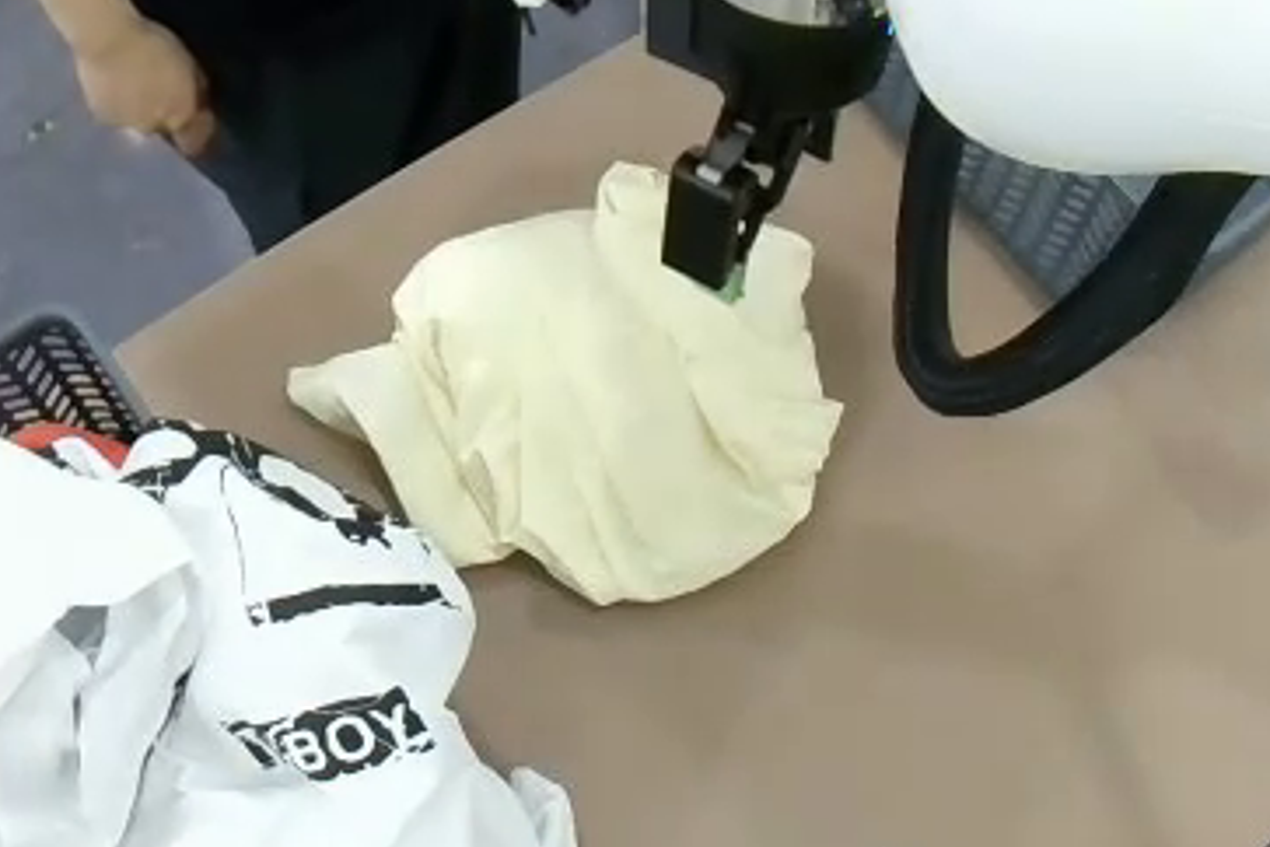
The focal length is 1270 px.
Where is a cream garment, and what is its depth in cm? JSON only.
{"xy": [586, 414], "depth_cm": 59.9}
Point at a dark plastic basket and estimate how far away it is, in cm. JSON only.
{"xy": [40, 372], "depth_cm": 57.9}
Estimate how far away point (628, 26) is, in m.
1.816
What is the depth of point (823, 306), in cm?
66.9
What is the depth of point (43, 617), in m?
0.406
